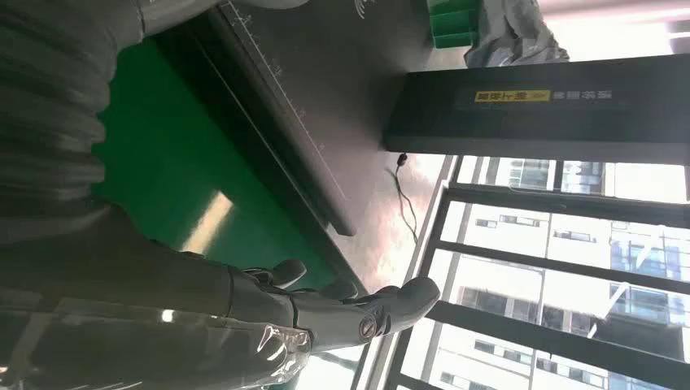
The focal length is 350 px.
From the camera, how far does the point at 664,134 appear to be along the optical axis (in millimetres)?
368

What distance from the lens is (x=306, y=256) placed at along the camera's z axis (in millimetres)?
554

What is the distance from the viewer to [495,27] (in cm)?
62.5

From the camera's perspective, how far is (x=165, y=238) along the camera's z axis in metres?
0.36

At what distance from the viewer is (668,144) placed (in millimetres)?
361
